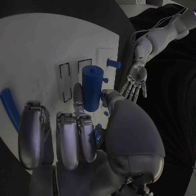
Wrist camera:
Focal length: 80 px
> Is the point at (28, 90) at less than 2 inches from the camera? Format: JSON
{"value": false}
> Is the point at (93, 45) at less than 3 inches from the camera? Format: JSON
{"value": false}
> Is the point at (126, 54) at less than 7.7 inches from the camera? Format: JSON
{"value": false}
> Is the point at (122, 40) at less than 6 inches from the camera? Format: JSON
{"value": false}
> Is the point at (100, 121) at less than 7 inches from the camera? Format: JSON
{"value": false}
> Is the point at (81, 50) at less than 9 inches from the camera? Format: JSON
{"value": true}
